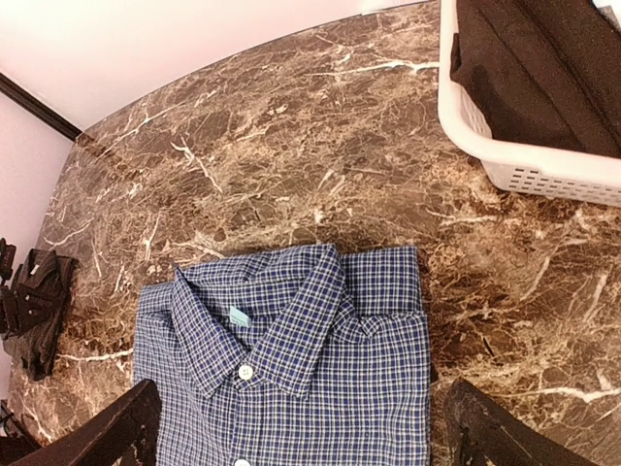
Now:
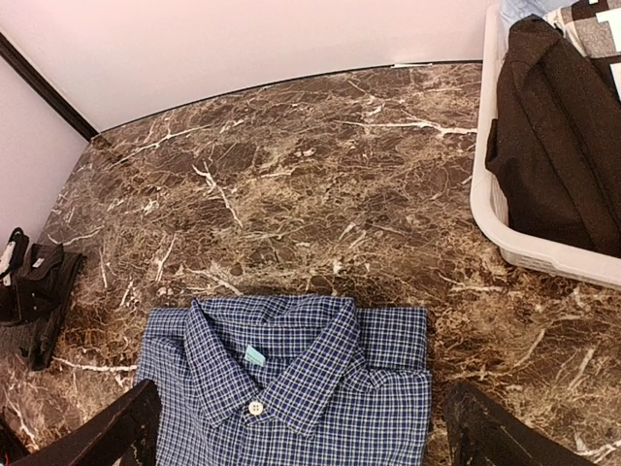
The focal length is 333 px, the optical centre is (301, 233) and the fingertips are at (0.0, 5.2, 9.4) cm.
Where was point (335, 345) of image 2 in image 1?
[319, 294]
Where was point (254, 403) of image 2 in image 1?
[244, 367]
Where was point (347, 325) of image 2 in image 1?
[330, 272]
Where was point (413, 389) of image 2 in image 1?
[408, 333]
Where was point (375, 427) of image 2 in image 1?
[373, 380]
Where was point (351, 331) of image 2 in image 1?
[335, 278]
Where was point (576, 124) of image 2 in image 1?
[547, 29]
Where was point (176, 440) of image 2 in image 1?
[175, 417]
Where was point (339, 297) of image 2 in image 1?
[320, 245]
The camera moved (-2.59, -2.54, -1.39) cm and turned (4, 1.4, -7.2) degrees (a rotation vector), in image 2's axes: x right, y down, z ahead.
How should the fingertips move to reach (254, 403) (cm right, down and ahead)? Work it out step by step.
Same point in image 1: (244, 367)
Lens distortion: large, but it mostly cancels out here
Corrected for the turn = (244, 367) rotated by (-4, -1.4, 7.2) degrees = (215, 386)
Disparity in x = 215 − 254 = -39 px
Pixels from centre = 215 − 301 = -86 px
Depth = (focal length × move right − pixels from centre × move ahead) / disparity = (333 × (-2.59) − (-86) × (-1.39)) / (-39) = (-862.47 − 119.54) / (-39) = -982.01 / (-39) = 25.2 cm
Right of the camera ≈ -4.0 cm
Down from the camera ≈ 14.2 cm
From the fingertips = (right, down, depth) − fingertips = (-4.0, 14.2, 25.2) − (0.0, 5.2, 9.4) = (-4.0, 9.0, 15.8) cm
Between the fingers? no
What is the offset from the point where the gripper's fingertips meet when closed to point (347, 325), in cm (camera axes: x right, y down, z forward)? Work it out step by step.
Same point in image 1: (330, 272)
Lens distortion: small
Corrected for the turn = (330, 272) rotated by (-4, -1.4, 7.2) degrees = (315, 299)
Disparity in x = 315 − 347 = -32 px
Pixels from centre = 315 − 301 = 14 px
Depth = (focal length × move right − pixels from centre × move ahead) / disparity = (333 × (-2.59) − 14 × (-1.39)) / (-32) = (-862.47 − (-19.46)) / (-32) = -843.01 / (-32) = 26.3 cm
Right of the camera ≈ 3.8 cm
Down from the camera ≈ 7.5 cm
From the fingertips = (right, down, depth) − fingertips = (3.8, 7.5, 26.3) − (0.0, 5.2, 9.4) = (3.8, 2.3, 16.9) cm
Between the fingers? no
